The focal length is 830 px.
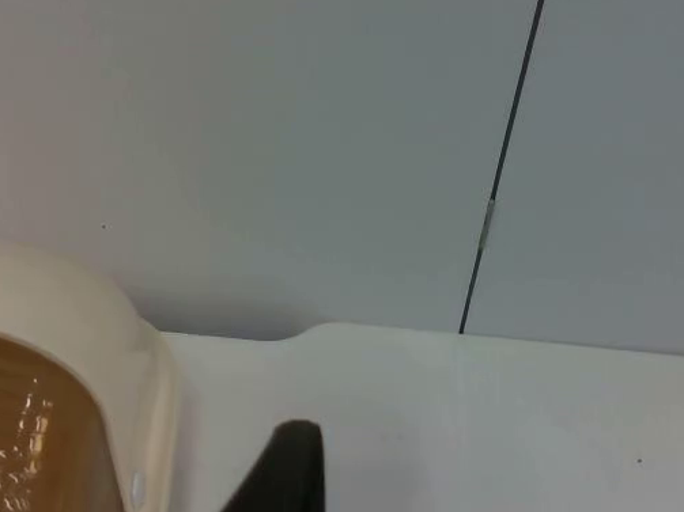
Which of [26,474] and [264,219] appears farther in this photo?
[264,219]

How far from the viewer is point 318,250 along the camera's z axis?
0.648 meters

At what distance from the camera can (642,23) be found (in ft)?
1.650

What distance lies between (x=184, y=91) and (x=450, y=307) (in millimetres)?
276

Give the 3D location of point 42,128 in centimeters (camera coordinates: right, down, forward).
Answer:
(-20.9, -9.0, 58.9)

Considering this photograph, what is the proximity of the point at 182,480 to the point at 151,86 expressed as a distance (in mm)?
268

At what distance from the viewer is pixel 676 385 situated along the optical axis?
26.45 inches

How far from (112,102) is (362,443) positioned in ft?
0.979

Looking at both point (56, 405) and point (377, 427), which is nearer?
point (56, 405)

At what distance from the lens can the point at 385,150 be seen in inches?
22.82

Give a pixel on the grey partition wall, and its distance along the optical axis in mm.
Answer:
(336, 109), 560 mm

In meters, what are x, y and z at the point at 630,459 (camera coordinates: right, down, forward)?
(0.212, 0.151, 0.611)

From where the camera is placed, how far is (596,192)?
59.2 centimetres

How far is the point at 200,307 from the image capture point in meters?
0.700

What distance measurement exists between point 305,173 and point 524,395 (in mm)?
247

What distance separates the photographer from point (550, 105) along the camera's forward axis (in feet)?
1.792

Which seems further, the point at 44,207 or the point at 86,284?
the point at 44,207

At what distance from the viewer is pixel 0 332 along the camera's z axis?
1.068 ft
